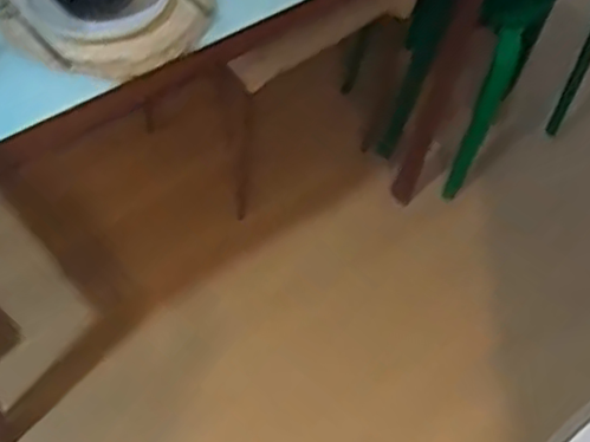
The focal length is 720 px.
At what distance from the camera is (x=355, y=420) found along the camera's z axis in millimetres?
1334

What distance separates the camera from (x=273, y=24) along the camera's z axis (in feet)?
3.45

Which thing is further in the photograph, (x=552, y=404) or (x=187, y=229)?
(x=187, y=229)

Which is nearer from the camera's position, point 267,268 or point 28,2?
point 28,2

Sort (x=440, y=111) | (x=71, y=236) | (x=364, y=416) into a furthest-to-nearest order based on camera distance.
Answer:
1. (x=440, y=111)
2. (x=71, y=236)
3. (x=364, y=416)

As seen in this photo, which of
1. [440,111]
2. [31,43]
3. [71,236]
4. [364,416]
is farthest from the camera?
[440,111]

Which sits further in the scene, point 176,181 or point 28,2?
point 176,181

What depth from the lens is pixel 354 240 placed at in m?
1.71

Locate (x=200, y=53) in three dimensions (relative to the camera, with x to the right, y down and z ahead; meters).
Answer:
(-0.127, -0.215, 0.966)

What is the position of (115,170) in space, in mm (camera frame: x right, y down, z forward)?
(-404, -113, 1596)

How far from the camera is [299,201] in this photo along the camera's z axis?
1744 mm

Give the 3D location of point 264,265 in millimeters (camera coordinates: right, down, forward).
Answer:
(-72, 100, 1610)

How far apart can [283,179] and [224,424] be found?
0.67 meters

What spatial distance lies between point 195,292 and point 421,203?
59.7 centimetres

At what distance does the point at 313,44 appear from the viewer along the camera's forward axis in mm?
1418

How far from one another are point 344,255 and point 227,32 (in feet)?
2.57

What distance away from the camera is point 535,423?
1.44m

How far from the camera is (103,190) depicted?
5.144ft

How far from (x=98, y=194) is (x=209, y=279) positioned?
312 mm

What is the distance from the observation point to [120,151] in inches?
64.02

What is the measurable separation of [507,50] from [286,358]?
78.4cm

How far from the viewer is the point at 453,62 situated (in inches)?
64.98

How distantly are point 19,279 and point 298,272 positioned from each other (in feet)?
1.99
